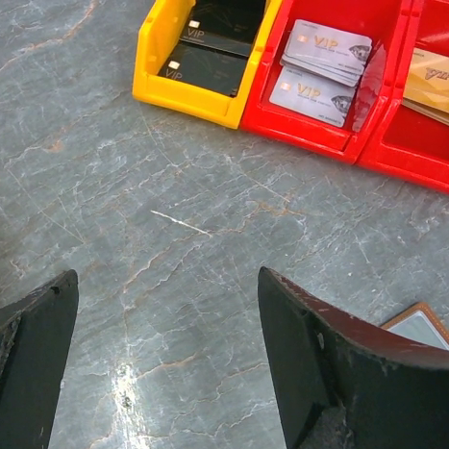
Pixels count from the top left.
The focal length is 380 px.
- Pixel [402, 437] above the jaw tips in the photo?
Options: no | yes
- no
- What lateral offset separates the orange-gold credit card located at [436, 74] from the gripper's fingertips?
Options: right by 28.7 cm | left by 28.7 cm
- right by 28.7 cm
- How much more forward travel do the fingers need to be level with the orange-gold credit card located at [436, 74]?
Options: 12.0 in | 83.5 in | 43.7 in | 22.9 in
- 12.0 in
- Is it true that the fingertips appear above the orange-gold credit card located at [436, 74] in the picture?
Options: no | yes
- no
